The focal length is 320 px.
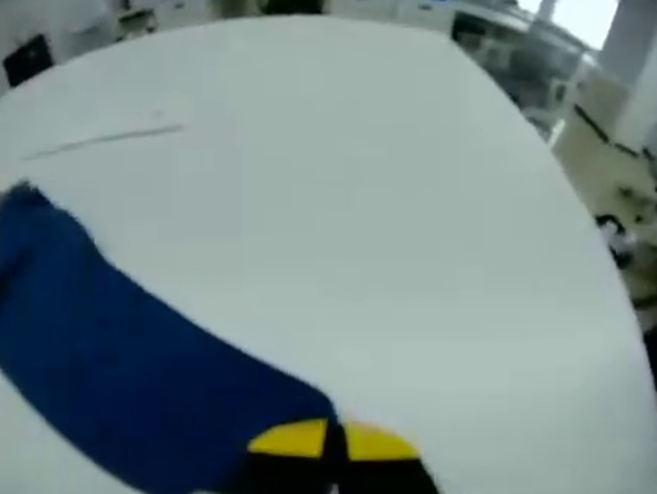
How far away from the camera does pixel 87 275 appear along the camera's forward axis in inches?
6.79

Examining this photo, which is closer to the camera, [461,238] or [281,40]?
[461,238]

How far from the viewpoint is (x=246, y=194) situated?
236 millimetres

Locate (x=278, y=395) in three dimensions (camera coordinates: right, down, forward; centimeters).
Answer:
(-2.3, 6.7, 13.2)

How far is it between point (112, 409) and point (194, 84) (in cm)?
39.2

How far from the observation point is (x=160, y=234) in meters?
0.209

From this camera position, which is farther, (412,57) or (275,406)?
(412,57)

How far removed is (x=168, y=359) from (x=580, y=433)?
0.846ft

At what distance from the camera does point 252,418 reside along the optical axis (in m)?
0.126

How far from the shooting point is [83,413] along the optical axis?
0.381ft

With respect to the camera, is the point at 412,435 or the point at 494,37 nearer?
the point at 412,435

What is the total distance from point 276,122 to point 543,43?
2310 millimetres

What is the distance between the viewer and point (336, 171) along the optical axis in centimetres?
25.6

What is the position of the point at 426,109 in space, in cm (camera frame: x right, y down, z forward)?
(11.3, -16.3, 33.8)

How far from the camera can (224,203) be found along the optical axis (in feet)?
0.751

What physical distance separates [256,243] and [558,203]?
0.950 ft

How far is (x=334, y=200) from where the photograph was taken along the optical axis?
9.29 inches

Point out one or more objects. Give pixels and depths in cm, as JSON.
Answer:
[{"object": "blue sleeve", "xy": [116, 351], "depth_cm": 14.1}]
